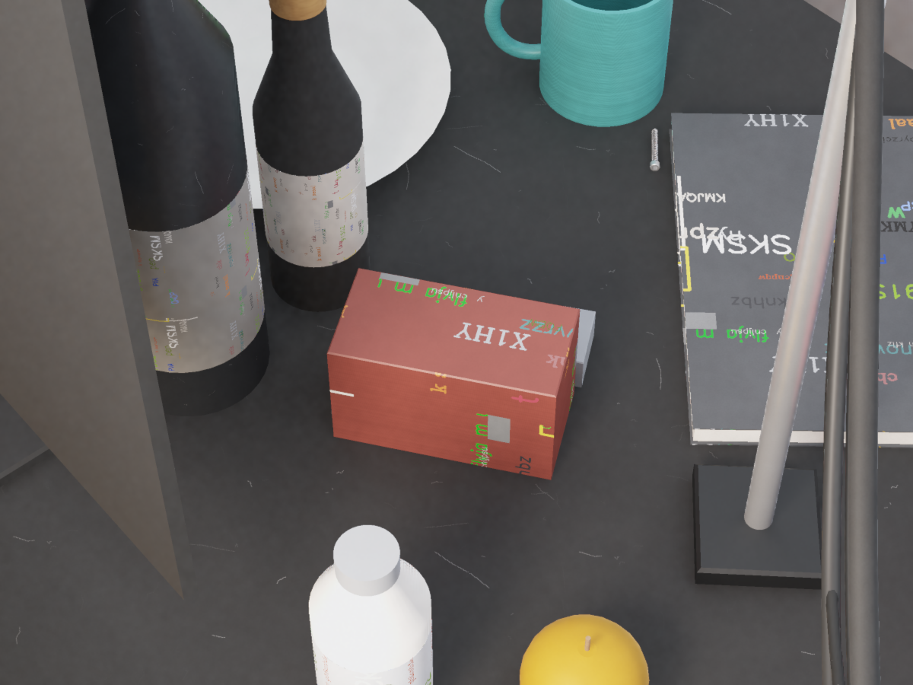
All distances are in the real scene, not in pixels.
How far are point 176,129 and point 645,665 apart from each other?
0.347 metres

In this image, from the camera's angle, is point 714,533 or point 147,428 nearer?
point 147,428

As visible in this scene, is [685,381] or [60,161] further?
[685,381]

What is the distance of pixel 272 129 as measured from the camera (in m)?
1.060

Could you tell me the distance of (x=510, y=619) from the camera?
3.391ft

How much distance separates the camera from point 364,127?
1259 mm

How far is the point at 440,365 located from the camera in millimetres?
1044

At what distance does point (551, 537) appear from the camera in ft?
3.497

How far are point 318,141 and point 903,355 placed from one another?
0.355m

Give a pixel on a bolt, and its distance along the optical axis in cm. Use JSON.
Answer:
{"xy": [654, 161], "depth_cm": 123.6}

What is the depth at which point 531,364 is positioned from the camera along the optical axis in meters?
1.044

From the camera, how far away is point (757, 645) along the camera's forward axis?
1.023 meters

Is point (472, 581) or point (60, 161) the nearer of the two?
point (60, 161)

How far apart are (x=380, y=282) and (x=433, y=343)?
0.171 feet

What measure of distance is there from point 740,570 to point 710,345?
0.151 m

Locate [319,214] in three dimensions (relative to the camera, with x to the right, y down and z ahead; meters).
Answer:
(-0.077, -0.072, 1.102)

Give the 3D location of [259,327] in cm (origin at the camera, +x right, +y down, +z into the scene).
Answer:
(-11.0, -0.8, 110.6)

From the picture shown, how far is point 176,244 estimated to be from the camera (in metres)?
1.007
